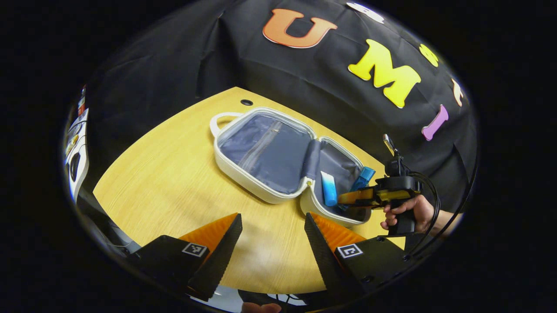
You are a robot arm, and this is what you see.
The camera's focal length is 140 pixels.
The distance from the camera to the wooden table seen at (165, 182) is 19.4 cm.
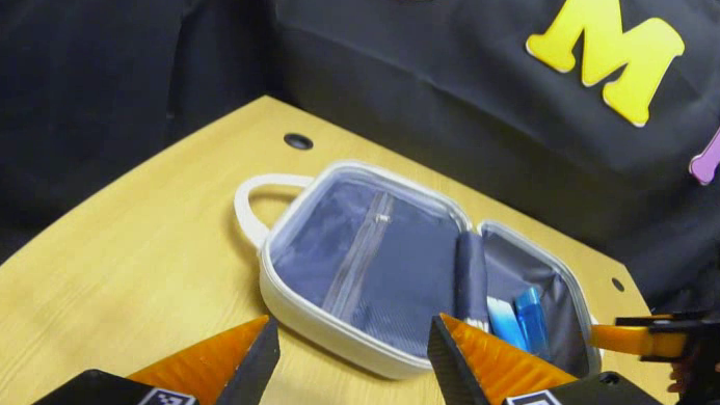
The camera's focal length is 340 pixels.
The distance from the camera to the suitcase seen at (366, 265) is 31.5 cm.
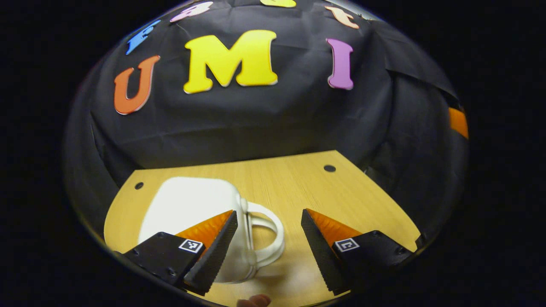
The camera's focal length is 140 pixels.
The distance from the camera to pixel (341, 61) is 40.0 cm.
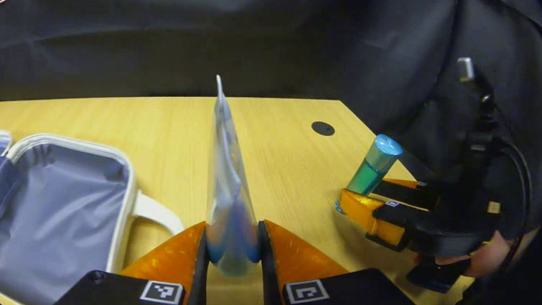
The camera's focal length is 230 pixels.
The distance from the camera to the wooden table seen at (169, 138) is 37.4 cm.
